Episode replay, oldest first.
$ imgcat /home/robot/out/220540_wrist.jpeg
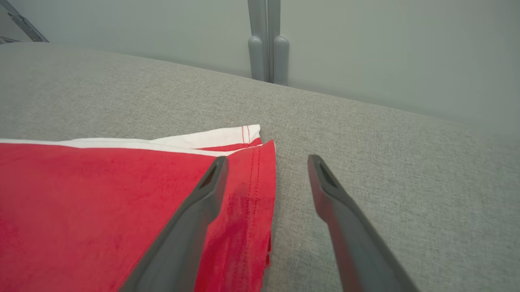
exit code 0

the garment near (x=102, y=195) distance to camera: 6.2 in.
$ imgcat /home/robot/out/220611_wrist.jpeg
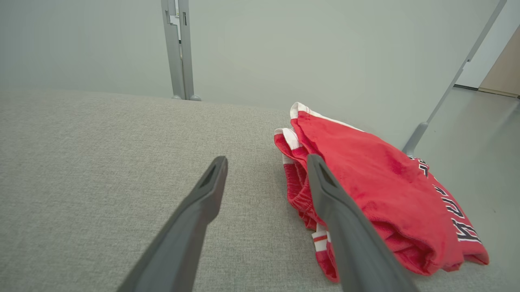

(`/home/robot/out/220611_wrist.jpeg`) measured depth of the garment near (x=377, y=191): 7.1 in.
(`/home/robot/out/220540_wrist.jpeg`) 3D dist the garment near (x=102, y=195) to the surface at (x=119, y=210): 0.9 in.
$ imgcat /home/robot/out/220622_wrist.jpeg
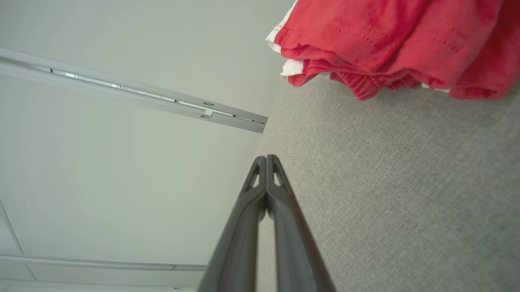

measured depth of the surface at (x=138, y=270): 44.0 in.
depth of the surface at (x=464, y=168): 4.1 in.
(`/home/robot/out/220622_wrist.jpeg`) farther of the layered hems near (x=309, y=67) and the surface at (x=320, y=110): The surface at (x=320, y=110).
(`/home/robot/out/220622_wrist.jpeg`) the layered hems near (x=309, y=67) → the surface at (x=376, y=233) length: 5.1 in.
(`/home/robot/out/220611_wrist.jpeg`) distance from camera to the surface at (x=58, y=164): 8.6 in.
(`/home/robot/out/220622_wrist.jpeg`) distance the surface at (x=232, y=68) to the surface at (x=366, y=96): 24.1 in.
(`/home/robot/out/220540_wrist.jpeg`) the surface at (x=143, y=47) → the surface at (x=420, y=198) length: 31.9 in.
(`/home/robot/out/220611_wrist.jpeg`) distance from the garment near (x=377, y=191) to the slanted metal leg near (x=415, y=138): 35.4 in.
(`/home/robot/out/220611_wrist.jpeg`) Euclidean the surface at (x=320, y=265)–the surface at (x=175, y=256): 6.1 in.
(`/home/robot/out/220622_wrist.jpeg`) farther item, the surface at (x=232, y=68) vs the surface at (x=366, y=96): The surface at (x=232, y=68).
